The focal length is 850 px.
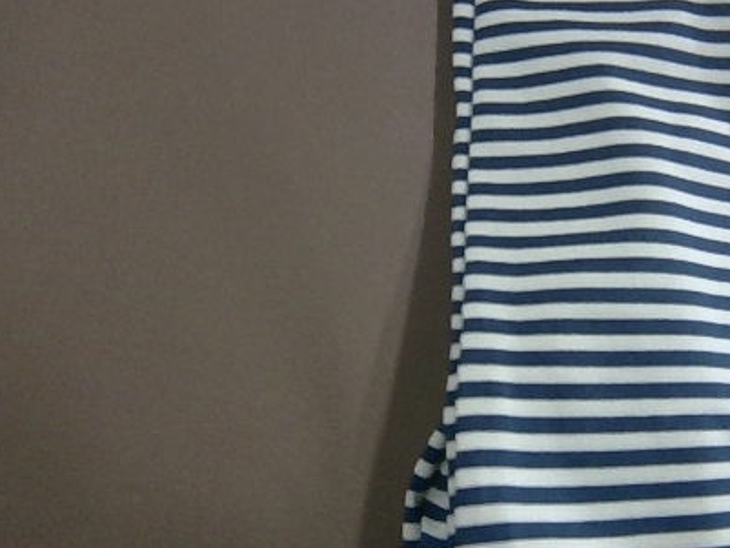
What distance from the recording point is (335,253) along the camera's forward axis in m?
0.182

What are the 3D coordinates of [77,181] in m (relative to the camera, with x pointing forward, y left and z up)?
(0.177, 0.058, 0.019)

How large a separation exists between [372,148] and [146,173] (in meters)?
0.048

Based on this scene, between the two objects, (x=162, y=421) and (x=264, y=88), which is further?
(x=264, y=88)

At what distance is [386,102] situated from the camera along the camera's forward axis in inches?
7.58

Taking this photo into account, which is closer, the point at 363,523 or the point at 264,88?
the point at 363,523

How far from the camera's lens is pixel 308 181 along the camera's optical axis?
7.29 inches

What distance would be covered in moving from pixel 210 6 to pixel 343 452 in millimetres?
102

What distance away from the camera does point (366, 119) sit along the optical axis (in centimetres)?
19.1

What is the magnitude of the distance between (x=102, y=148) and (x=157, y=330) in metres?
0.040

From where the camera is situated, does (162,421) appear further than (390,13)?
No

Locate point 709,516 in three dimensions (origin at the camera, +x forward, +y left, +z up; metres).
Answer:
(0.179, -0.075, -0.053)

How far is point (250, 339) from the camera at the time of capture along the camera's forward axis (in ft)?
0.572

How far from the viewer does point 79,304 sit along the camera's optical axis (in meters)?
0.171

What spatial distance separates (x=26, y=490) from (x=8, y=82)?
0.269 feet

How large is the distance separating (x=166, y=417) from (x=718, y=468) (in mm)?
119

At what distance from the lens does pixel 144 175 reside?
180 mm

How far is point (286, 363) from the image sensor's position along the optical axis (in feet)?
0.571

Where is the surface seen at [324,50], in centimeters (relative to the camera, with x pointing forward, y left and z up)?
(19.3, 0.9, 5.1)

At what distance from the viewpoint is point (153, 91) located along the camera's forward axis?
0.604 ft
